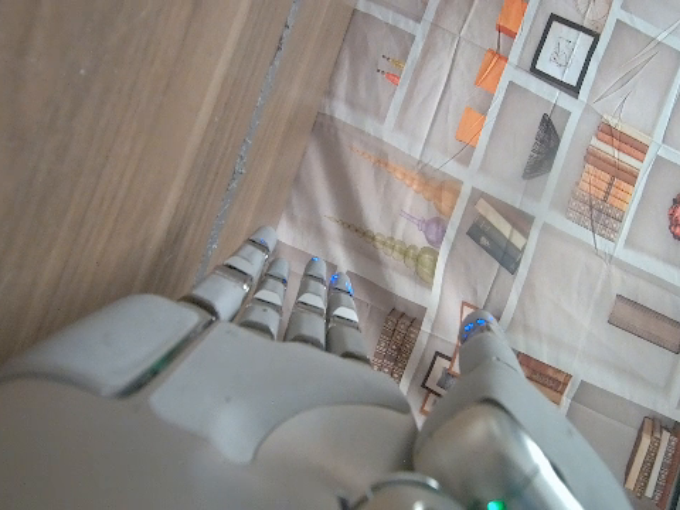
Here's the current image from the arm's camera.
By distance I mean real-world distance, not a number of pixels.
Point 53,143 is how far from point 112,255?
Answer: That's roughly 5.5 cm.
What's the camera's distance to point 299,216?
Answer: I'd say 51.8 cm.
Can you tell how far point 353,64 is from the camera?
Answer: Close to 52.4 cm.
What's the distance to point 87,199 from the camera position?
Answer: It's about 12.0 cm away.
What distance is point 231,104 from the camera at?
Answer: It's 21.0 cm away.
Point 530,176 or point 53,143, which one's closer?
Answer: Point 53,143 is the nearer one.
